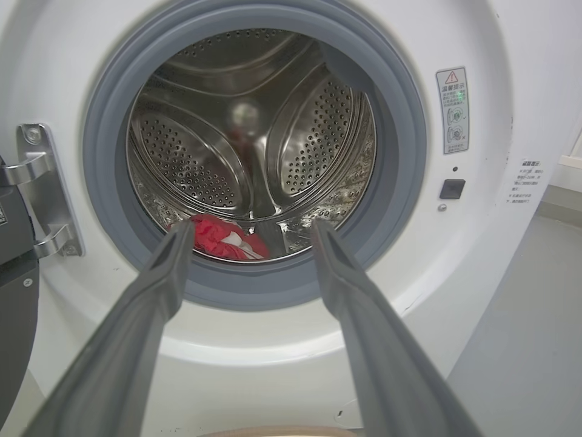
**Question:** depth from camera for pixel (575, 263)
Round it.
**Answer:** 42 inches

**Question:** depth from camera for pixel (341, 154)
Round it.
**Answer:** 28 inches

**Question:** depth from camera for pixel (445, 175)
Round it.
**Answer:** 13 inches

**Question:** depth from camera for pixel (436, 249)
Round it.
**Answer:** 15 inches

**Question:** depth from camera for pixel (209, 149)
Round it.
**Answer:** 26 inches

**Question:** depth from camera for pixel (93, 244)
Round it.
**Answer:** 12 inches

